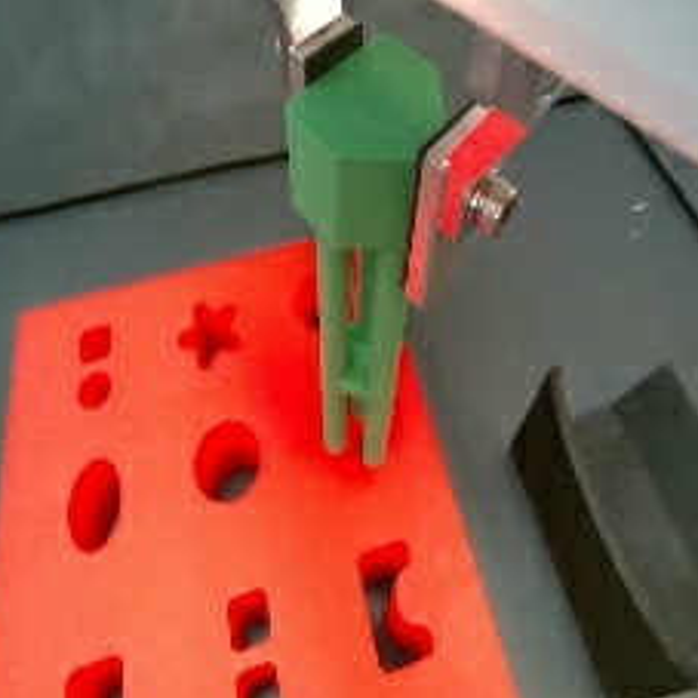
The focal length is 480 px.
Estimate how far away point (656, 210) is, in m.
0.42
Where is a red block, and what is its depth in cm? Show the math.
Pixel: (176, 527)
Endpoints: (4, 476), (447, 476)
Apparent span = 447 − 4 = 443 px
Real span ≈ 23.2 cm
Depth = focal length × real span / apparent span = 480 × 23.2 / 443 = 25.1 cm
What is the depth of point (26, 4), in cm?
37.1
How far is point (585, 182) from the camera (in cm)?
43.1
